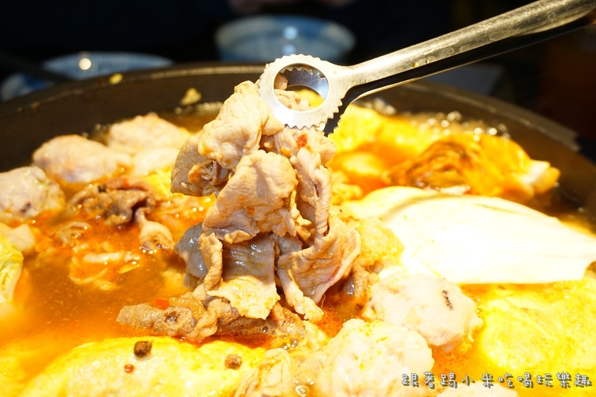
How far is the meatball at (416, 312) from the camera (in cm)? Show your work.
Edge pixels: (373, 284), (479, 326)
Real span ≈ 4.6 cm
Span in the image = sqrt((479 - 373)^2 + (326 - 284)^2) = 114 px
Focal length ≈ 710 px
Distance = focal length * real span / span in the image = 710 * 4.6 / 114 = 28.6 cm
